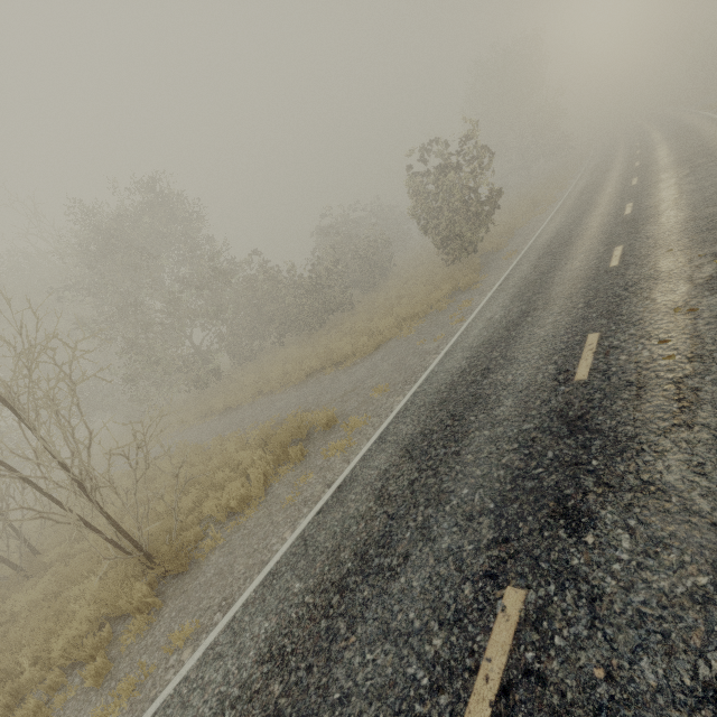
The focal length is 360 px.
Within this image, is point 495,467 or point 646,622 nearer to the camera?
point 646,622

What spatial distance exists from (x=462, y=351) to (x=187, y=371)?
1607 cm

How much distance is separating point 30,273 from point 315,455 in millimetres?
32746

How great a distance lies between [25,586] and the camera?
9289 mm

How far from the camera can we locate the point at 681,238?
27.2ft

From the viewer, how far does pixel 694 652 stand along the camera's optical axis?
243 cm

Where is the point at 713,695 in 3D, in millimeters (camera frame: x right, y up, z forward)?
(2210, -2098, 2234)

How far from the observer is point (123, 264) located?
1753 cm

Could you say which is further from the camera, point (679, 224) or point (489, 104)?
point (489, 104)

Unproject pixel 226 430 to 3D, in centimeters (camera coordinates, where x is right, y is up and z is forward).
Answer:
(-532, -292, 1448)

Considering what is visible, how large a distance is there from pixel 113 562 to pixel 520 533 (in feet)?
29.8

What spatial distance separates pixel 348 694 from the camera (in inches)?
128

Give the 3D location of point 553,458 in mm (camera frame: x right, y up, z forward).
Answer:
(2426, -1244, 4449)

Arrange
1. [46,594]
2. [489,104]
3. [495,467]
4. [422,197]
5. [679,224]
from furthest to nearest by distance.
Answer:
[489,104], [422,197], [679,224], [46,594], [495,467]

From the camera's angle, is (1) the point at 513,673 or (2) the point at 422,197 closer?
(1) the point at 513,673

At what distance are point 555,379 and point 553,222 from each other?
1423cm

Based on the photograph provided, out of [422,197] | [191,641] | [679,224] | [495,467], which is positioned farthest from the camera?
[422,197]

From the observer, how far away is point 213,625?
203 inches

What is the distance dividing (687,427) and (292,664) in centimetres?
498

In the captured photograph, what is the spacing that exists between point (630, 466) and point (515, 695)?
8.24 ft

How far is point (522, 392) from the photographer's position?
602cm

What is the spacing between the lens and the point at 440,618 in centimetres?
343
